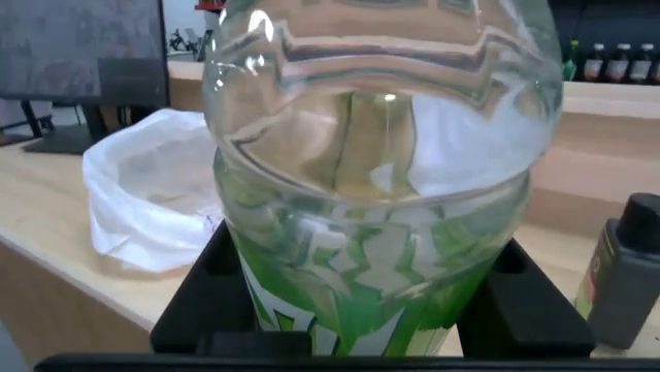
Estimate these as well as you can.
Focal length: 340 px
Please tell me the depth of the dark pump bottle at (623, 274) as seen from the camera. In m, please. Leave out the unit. 0.274
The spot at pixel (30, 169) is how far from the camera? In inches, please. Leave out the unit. 27.5
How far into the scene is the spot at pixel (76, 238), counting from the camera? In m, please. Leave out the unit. 0.476
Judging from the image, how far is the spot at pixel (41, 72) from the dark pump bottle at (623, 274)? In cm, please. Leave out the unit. 111.6
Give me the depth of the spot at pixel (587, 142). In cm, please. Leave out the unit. 52.5
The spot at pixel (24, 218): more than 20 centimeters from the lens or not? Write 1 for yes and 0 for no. 1
